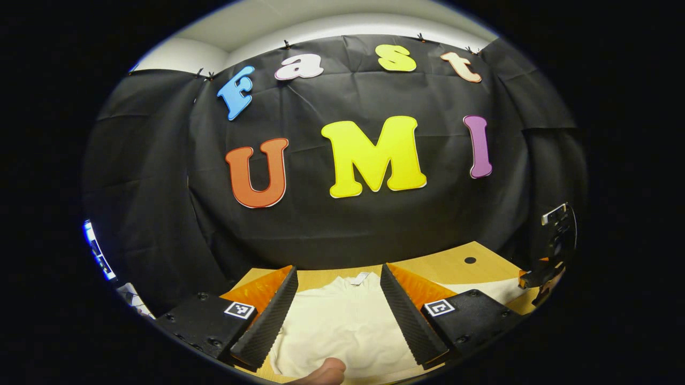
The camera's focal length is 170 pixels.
Does the wooden table at (455, 267) sit beyond the 20 centimetres mark from the camera? Reply YES or NO.
=> YES
Does the cream long-sleeved garment at (342, 326) sit beyond the 72 centimetres mark from the camera? Reply YES or NO.
=> NO
Does pixel (443, 252) sit beyond the 30 centimetres mark from the camera? Reply YES or NO.
=> YES
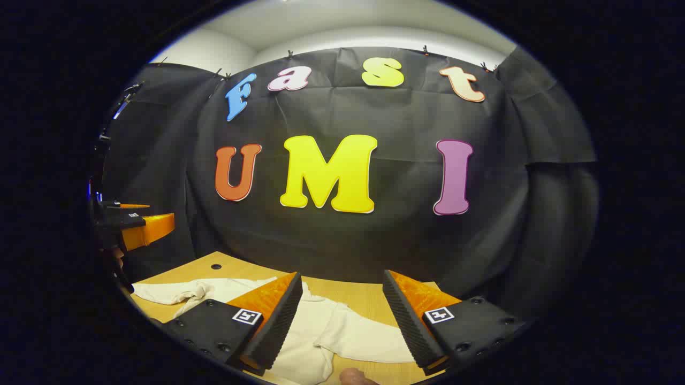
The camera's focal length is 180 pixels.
Does pixel (392, 78) sit beyond the 30 centimetres mark from the camera? Reply YES or NO.
=> YES
Does pixel (204, 241) sit beyond the 120 centimetres mark from the camera? Reply YES or NO.
=> NO
Does the light wooden table at (364, 297) sit beyond the 30 centimetres mark from the camera? Reply YES or NO.
=> YES
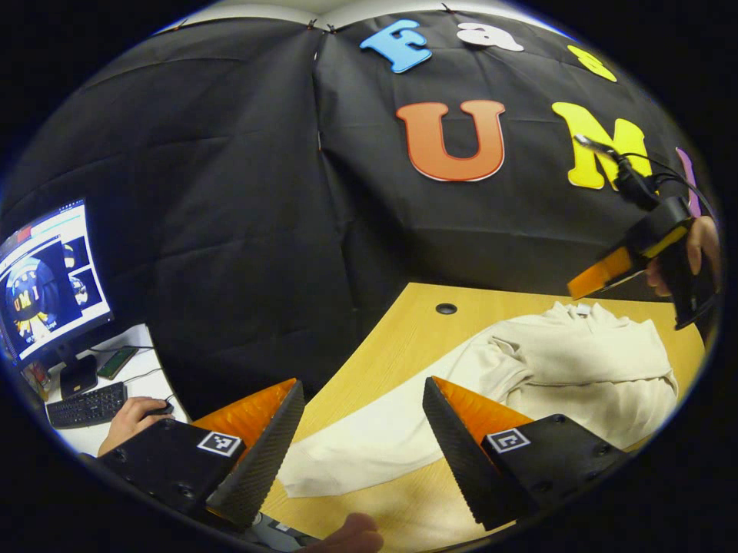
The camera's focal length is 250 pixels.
Does the desk at (407, 329) sit beyond the 29 centimetres mark from the camera? Reply YES or NO.
=> YES
Does pixel (560, 329) sit beyond the 23 centimetres mark from the camera? Reply YES or NO.
=> YES
Does pixel (443, 276) sit beyond the 60 centimetres mark from the camera? Reply YES or NO.
=> YES
